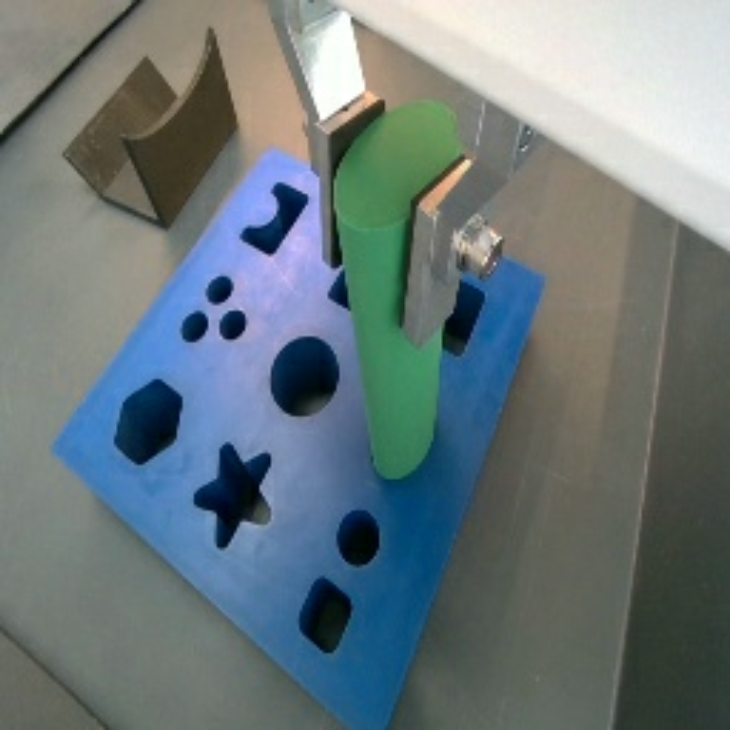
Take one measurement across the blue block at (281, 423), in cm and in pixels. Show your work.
Real size: about 22.6 cm
Edges: (124, 351), (466, 509)
Apparent size = sqrt((466 - 124)^2 + (509 - 351)^2) = 377 px
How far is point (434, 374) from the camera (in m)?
0.191
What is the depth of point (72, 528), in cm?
29.9
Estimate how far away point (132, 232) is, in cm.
40.5
